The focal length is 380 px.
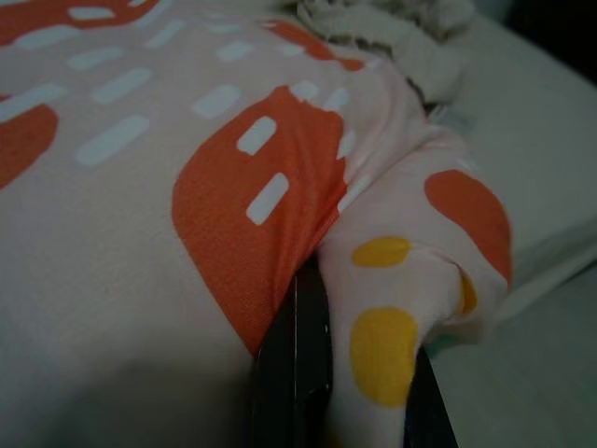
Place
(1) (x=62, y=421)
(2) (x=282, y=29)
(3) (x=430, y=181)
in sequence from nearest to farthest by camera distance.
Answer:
(1) (x=62, y=421) < (3) (x=430, y=181) < (2) (x=282, y=29)

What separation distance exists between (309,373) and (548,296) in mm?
987

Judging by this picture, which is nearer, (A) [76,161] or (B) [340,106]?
(A) [76,161]

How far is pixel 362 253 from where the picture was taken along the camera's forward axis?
7.9 centimetres

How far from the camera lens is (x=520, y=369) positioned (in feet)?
2.74

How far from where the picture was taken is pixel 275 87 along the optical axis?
0.372 feet

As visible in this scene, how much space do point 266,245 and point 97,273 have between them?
0.03m

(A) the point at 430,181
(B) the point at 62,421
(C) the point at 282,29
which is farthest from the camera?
(C) the point at 282,29

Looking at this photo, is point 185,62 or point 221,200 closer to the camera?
point 221,200

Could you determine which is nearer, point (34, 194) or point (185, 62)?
point (34, 194)

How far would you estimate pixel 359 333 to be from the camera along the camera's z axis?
0.206 feet

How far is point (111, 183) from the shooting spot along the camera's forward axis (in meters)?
0.08

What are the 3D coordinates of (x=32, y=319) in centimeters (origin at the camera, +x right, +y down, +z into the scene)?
(-4.5, 1.7, 6.3)

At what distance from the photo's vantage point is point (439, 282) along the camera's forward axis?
7.1 cm

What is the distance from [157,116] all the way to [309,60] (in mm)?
58

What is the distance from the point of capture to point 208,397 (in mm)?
78

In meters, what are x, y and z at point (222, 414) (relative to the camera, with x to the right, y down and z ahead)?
(-0.017, 0.043, 0.082)

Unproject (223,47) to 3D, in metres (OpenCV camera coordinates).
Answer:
(-0.025, -0.056, 0.123)

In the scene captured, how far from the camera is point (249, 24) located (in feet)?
0.45

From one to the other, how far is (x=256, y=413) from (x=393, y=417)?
23mm

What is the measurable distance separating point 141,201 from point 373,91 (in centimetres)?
8.4

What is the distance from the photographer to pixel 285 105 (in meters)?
0.11

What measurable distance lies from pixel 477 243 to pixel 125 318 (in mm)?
79
